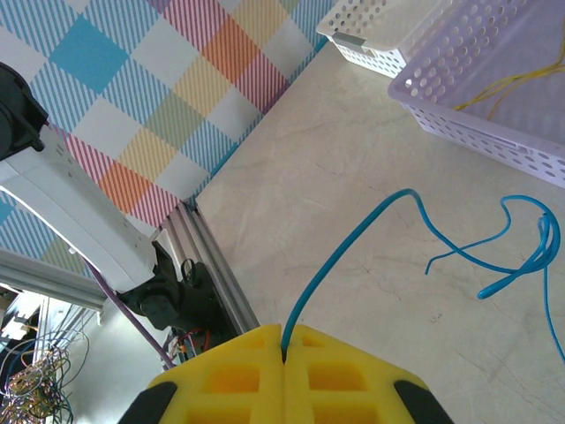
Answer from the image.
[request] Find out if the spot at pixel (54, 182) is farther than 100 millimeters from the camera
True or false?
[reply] True.
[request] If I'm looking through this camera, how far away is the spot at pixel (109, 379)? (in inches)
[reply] Roughly 24.7 inches.
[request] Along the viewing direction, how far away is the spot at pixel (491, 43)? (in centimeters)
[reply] Estimated at 40.5 centimeters.
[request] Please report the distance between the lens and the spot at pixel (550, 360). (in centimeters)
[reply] I'd say 25.7 centimeters.
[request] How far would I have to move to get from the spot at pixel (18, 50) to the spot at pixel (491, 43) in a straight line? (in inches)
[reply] approx 26.2 inches
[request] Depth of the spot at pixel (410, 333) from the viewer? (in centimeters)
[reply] 33.0 centimeters from the camera.
